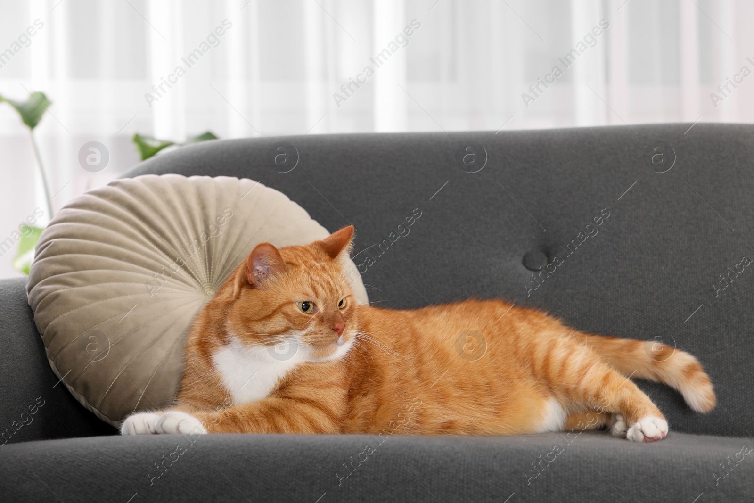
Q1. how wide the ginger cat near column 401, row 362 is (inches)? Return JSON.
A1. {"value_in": 8.4}

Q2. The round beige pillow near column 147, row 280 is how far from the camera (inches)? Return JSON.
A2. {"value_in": 33.5}

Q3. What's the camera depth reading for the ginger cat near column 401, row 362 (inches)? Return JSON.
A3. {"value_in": 34.1}

